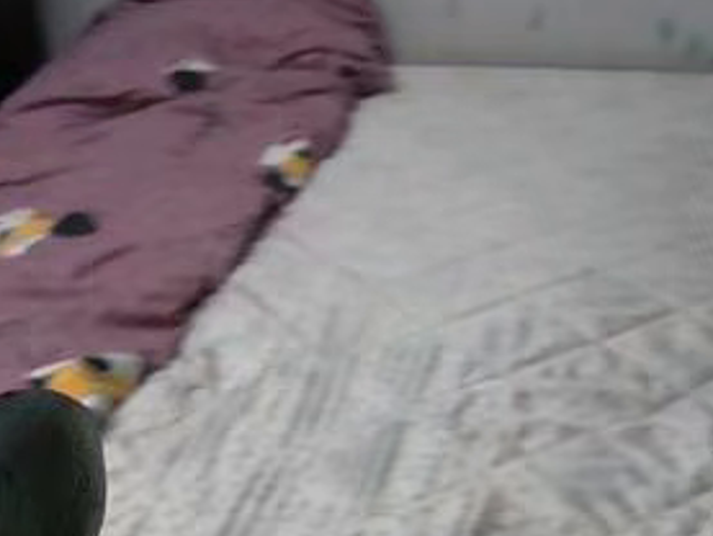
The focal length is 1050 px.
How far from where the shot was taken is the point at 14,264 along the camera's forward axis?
38.80 inches

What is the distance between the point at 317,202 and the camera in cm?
112.2

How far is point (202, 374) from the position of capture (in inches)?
32.37

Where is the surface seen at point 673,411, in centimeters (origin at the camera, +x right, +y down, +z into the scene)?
(22.6, 10.3, 74.4)

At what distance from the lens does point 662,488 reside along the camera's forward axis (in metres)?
0.666

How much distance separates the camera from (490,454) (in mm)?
706

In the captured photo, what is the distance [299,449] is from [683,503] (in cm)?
25.8

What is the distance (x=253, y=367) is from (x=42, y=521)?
2.454ft

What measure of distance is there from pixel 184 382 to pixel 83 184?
1.325 ft

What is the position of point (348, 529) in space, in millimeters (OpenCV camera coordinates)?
(-5, 164, 645)

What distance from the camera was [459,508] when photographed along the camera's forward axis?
656mm

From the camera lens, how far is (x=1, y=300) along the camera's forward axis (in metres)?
0.922

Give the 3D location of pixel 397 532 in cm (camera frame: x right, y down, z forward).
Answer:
(2.5, 16.4, 64.0)

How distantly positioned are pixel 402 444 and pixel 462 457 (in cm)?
4.3

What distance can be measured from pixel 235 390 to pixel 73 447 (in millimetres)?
712

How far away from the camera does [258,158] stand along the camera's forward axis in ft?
3.868

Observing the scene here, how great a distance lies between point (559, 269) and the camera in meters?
0.950
